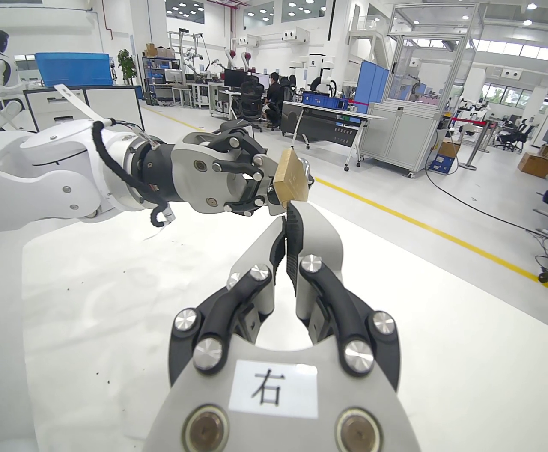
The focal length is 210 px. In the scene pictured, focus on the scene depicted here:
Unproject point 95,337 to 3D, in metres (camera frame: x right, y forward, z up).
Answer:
(-0.249, 0.251, -0.174)

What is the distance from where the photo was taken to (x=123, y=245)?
1.326 feet

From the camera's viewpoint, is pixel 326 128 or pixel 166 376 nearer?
pixel 166 376

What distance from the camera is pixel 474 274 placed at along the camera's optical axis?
4.457 feet

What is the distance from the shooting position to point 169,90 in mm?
5787

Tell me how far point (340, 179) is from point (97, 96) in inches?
105.48

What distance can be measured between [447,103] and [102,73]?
12.465 feet

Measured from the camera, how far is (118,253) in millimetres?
383

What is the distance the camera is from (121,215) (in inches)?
19.09

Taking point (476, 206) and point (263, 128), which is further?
point (263, 128)

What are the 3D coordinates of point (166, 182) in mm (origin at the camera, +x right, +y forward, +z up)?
(-117, 214, 31)

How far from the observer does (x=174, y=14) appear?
18.016ft

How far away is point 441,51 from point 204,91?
580.6 centimetres

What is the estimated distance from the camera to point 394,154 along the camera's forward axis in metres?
2.994

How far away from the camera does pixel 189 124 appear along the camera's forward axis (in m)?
4.566

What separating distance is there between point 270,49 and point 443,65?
5782 mm

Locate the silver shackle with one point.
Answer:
(305, 165)

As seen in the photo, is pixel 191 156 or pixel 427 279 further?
pixel 427 279
